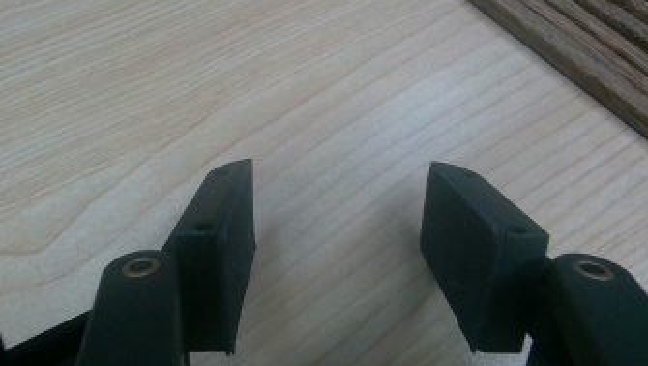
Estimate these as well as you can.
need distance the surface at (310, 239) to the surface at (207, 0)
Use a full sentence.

The surface at (310, 239) and the surface at (207, 0) sit about 3.9 inches from each other.

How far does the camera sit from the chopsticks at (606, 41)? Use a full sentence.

In camera coordinates, the chopsticks at (606, 41) have a depth of 5.3 inches.

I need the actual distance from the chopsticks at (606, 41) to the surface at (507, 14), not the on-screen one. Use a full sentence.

The Euclidean distance from the chopsticks at (606, 41) to the surface at (507, 14) measures 1.2 inches.

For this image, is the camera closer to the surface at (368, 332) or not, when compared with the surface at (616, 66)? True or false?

True

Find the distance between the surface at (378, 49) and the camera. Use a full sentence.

The distance between the camera and the surface at (378, 49) comes out to 5.5 inches.

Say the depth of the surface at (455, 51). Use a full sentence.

The image puts the surface at (455, 51) at a depth of 5.5 inches.

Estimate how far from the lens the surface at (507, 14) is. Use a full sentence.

The distance from the camera to the surface at (507, 14) is 5.5 inches.

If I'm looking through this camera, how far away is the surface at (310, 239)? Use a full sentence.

The z-distance from the camera to the surface at (310, 239) is 4.4 inches.

